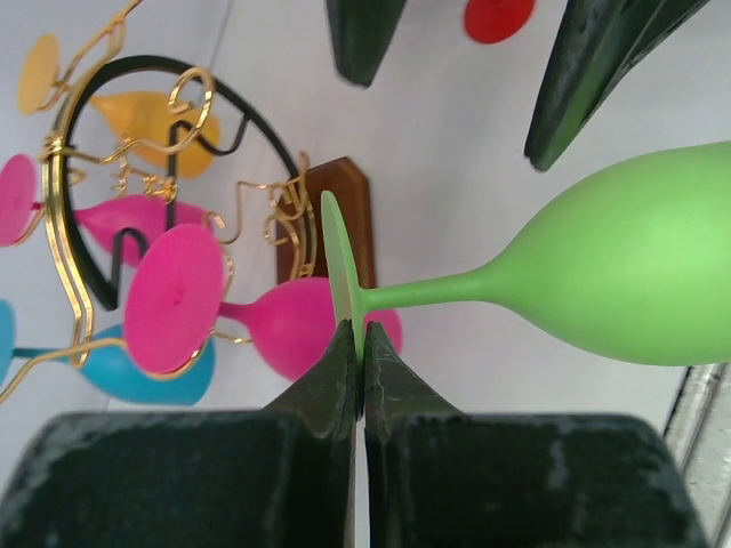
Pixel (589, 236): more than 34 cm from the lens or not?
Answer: No
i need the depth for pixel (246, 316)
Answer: About 25.7 cm
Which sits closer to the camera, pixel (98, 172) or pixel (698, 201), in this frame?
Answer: Pixel (698, 201)
